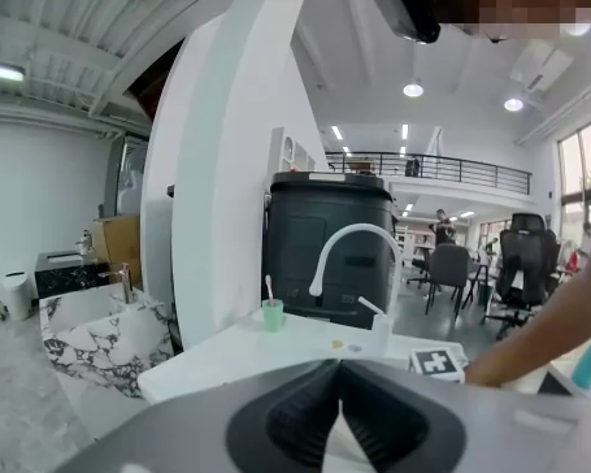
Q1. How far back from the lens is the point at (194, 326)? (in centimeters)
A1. 61.9 cm

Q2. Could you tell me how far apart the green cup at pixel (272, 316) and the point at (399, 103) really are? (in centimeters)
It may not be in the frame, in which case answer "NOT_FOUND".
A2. 711.9 cm

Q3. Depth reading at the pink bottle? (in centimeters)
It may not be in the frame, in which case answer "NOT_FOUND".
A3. NOT_FOUND

